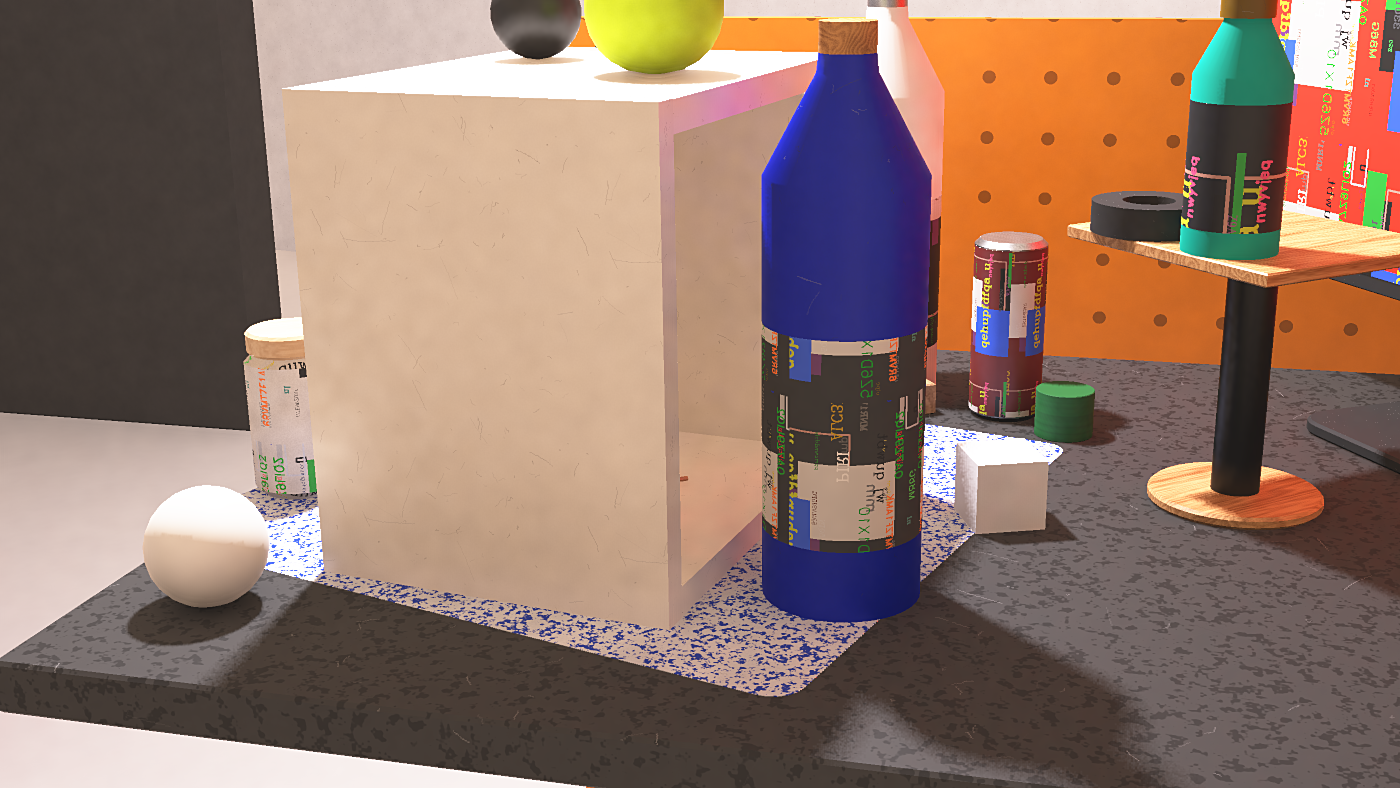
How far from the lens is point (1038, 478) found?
0.97 metres

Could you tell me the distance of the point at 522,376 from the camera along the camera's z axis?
84.1cm

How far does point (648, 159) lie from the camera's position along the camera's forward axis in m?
0.78

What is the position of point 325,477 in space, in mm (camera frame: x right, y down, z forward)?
(-213, 48, 912)

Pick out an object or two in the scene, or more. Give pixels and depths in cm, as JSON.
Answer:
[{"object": "cylinder", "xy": [1064, 411], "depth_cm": 113.0}, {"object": "bottle", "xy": [1238, 138], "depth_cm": 88.5}]

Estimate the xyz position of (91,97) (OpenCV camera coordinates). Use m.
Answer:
(-1.161, -0.566, 3.057)

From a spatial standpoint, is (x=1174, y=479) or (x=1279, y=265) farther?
(x=1174, y=479)

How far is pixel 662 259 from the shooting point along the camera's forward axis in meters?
0.79

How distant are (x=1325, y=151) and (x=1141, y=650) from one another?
1.865 feet

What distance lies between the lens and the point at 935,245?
1.22 meters

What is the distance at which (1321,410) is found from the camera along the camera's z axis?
120.1 centimetres

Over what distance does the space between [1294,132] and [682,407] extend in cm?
54.1

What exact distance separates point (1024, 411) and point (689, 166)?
12.55 inches

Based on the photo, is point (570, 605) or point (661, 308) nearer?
point (661, 308)

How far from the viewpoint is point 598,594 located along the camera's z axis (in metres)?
0.86

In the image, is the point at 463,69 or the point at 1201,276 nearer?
the point at 463,69

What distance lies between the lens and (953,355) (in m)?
1.36

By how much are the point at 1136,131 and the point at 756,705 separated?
910 mm
